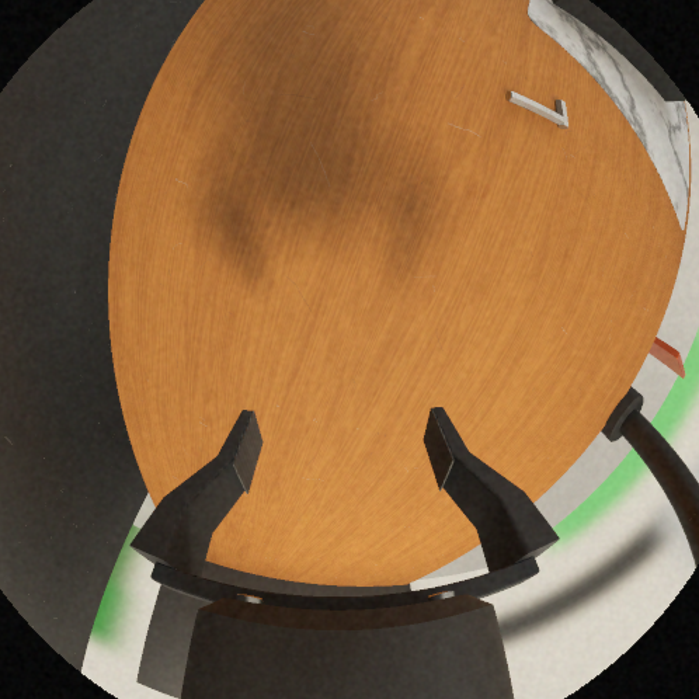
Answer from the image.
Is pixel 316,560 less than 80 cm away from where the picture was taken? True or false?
true
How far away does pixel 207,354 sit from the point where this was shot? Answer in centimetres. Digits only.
17.2
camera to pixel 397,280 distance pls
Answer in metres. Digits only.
0.155
